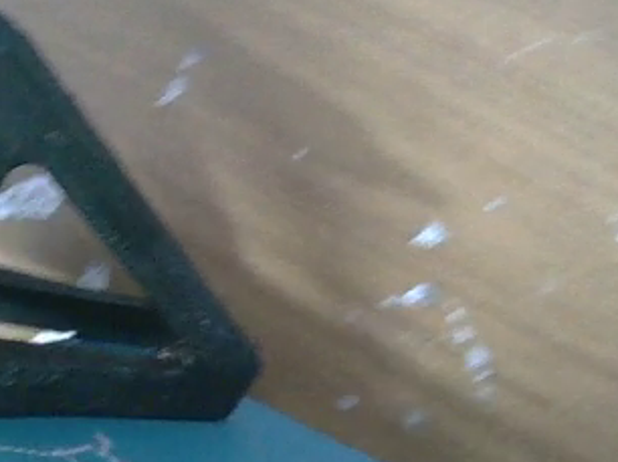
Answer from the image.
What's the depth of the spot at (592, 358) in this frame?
About 17.3 centimetres.
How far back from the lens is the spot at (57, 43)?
About 24.1 centimetres.
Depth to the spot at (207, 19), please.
About 23.2 centimetres.
